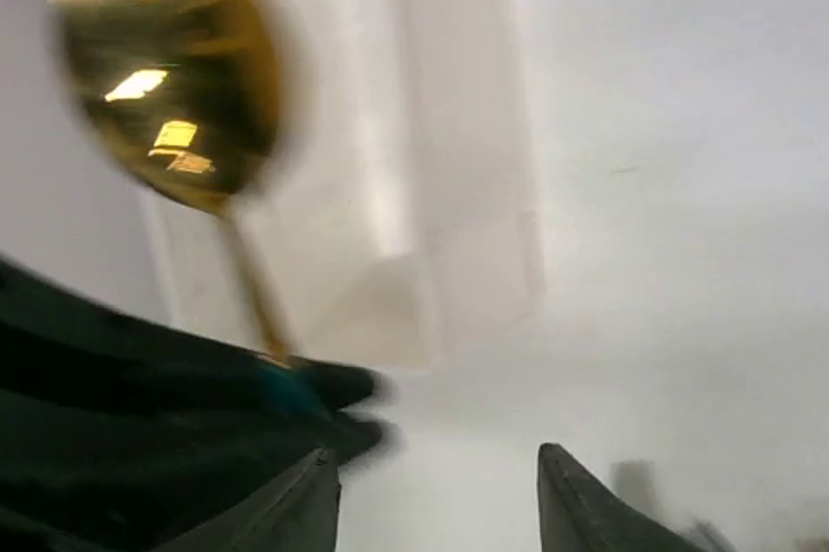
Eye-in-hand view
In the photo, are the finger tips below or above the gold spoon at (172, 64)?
In the photo, the finger tips are below the gold spoon at (172, 64).
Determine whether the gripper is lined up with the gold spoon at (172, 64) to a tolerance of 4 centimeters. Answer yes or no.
no
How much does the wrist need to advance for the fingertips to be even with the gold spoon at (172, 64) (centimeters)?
It's 11.5 centimeters.
